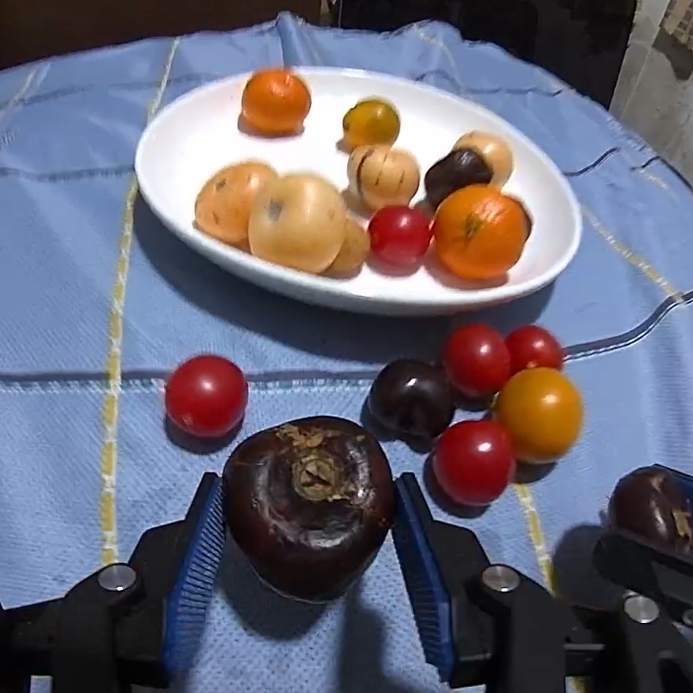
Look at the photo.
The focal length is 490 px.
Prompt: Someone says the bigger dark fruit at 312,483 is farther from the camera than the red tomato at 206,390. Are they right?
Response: No

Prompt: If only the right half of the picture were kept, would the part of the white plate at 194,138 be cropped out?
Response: Yes

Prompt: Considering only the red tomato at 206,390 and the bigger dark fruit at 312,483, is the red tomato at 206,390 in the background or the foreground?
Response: The background

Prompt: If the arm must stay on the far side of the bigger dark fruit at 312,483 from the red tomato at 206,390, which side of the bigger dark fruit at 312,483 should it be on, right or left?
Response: Right

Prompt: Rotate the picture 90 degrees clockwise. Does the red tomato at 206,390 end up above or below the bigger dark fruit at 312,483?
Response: Above

